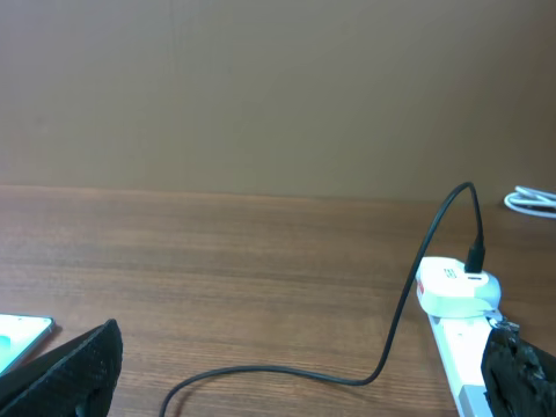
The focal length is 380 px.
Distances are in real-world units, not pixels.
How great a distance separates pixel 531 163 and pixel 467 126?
0.418 ft

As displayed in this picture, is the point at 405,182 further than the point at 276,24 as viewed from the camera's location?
Yes

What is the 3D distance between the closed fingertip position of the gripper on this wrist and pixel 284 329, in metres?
0.276

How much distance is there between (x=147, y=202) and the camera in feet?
2.047

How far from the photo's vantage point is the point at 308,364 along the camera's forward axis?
1.052 feet

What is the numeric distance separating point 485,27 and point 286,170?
0.354 m

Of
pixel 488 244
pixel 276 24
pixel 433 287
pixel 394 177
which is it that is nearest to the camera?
pixel 433 287

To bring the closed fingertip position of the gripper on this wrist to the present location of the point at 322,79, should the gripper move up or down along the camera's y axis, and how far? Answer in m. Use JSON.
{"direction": "up", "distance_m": 0.226}

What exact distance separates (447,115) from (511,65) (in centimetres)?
10.7

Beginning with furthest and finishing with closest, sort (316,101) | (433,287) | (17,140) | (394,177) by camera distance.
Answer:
(17,140), (394,177), (316,101), (433,287)

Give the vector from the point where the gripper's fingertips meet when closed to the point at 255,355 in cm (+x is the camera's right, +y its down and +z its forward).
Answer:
(-2.5, 9.4, 23.7)

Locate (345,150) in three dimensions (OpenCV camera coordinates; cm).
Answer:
(11.0, -9.4, 59.7)

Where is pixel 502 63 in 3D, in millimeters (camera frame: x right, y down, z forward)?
(322, -209, 514)

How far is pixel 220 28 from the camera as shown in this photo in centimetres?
53.8

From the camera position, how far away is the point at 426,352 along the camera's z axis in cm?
32.7

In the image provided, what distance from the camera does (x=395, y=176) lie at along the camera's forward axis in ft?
1.995

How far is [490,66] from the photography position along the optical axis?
0.518 m

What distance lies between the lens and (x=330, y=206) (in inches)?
23.65

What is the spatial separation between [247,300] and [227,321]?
0.034m

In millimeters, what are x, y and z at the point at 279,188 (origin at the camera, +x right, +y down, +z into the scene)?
(4, -34, 638)

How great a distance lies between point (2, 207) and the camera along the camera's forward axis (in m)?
0.605

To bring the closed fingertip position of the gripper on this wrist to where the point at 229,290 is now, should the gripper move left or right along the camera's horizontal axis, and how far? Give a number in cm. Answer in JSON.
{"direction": "left", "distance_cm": 5.8}

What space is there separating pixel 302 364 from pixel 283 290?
0.337 ft

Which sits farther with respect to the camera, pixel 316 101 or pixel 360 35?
pixel 316 101

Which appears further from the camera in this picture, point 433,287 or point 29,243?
point 29,243

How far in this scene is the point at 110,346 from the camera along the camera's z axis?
0.093m
